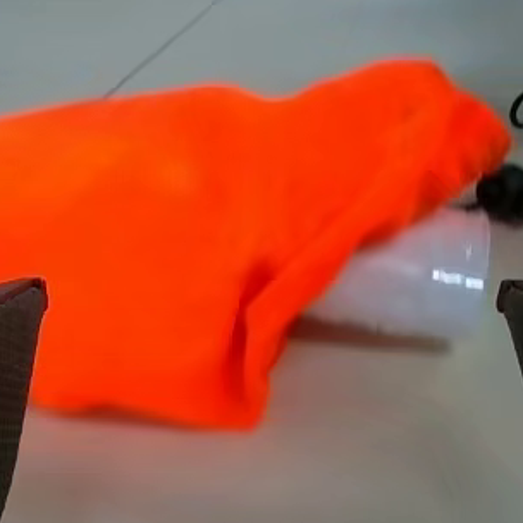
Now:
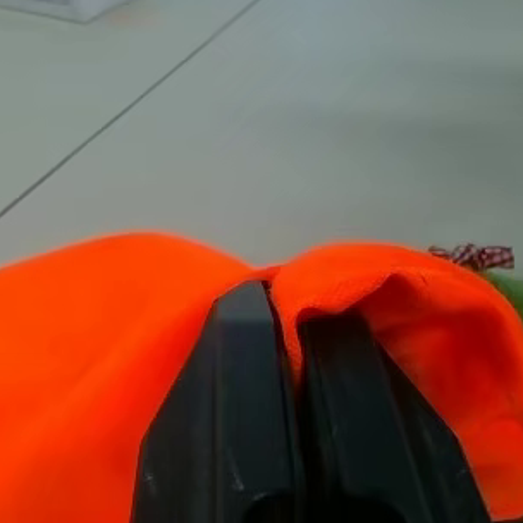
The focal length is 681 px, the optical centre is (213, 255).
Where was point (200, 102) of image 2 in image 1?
[241, 21]
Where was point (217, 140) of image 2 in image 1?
[255, 47]
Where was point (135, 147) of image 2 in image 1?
[181, 65]
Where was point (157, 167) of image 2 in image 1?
[200, 77]
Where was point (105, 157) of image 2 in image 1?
[155, 77]
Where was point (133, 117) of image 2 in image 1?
[180, 44]
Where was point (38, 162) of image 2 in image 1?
[98, 90]
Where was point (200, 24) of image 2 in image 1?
out of view
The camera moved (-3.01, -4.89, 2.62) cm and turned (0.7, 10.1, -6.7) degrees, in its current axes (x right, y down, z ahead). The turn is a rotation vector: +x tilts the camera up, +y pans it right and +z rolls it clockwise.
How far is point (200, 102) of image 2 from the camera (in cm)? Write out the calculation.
In image 1: (241, 21)
Lens distortion: small
Corrected for the turn = (241, 21) rotated by (-0.7, -10.1, 6.7) degrees = (148, 27)
Shift in y = 27 - 102 = -75 px
Pixels from centre = 27 - 255 = -228 px
Depth = (focal length * move down - pixels from centre * move ahead) / shift = (681 * (-4.89) - (-228) * 2.62) / (-75) = (-3330.09 - (-597.36)) / (-75) = -2732.73 / (-75) = 36.4 cm
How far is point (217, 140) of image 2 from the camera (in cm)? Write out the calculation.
In image 1: (255, 47)
Lens distortion: small
Corrected for the turn = (255, 47) rotated by (-0.7, -10.1, 6.7) degrees = (158, 55)
Shift in y = 55 - 140 = -85 px
Pixels from centre = 55 - 255 = -200 px
Depth = (focal length * move down - pixels from centre * move ahead) / shift = (681 * (-4.89) - (-200) * 2.62) / (-85) = (-3330.09 - (-524)) / (-85) = -2806.09 / (-85) = 33.0 cm
